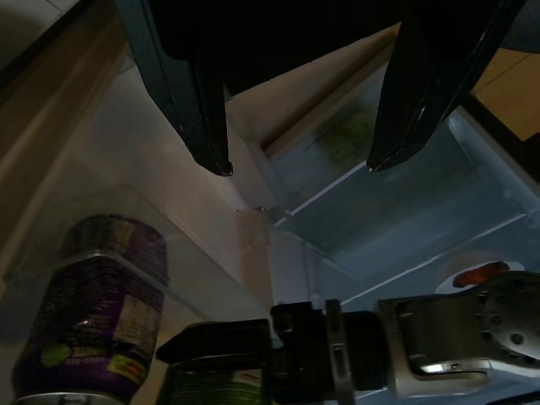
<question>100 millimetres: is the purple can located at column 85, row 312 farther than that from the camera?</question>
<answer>Yes.</answer>
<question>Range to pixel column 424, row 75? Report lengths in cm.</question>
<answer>About 7.1 centimetres.</answer>
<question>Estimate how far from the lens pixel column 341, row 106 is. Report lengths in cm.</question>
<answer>About 83.1 centimetres.</answer>
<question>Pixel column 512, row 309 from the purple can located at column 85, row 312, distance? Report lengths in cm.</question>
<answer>I'd say 23.5 centimetres.</answer>
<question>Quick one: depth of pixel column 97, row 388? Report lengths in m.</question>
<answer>It's 0.148 metres away.</answer>
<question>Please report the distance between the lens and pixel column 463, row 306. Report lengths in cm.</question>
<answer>Close to 20.9 centimetres.</answer>
